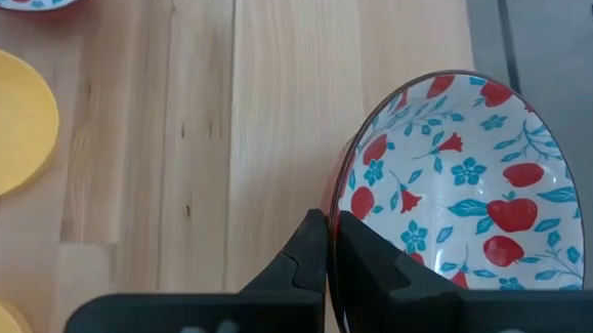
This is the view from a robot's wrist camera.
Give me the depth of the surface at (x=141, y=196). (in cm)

Somewhere near 30.3 centimetres.

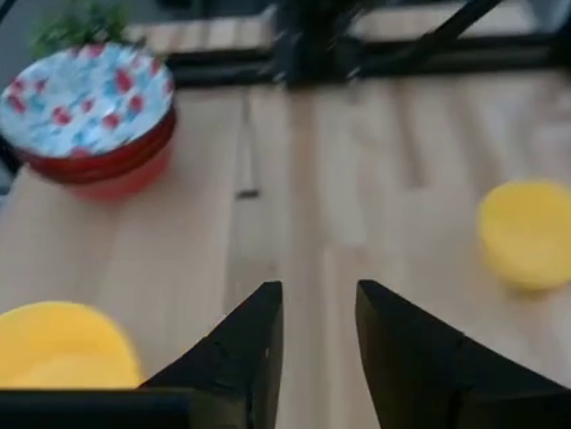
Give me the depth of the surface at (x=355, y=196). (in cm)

Somewhere near 53.2 centimetres.

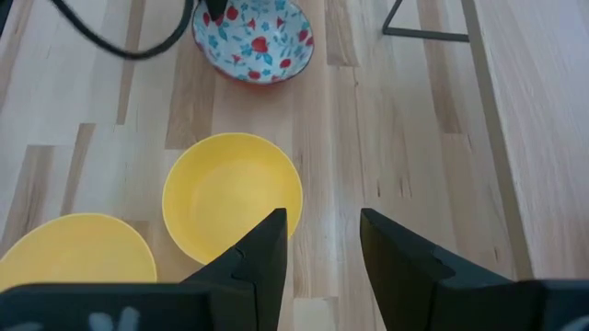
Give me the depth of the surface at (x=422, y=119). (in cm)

Somewhere near 35.6 centimetres.

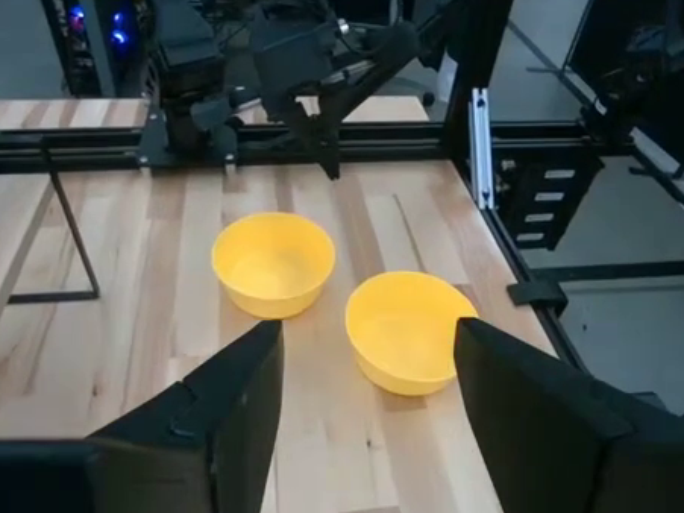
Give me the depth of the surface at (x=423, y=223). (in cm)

Somewhere near 59.8 centimetres.

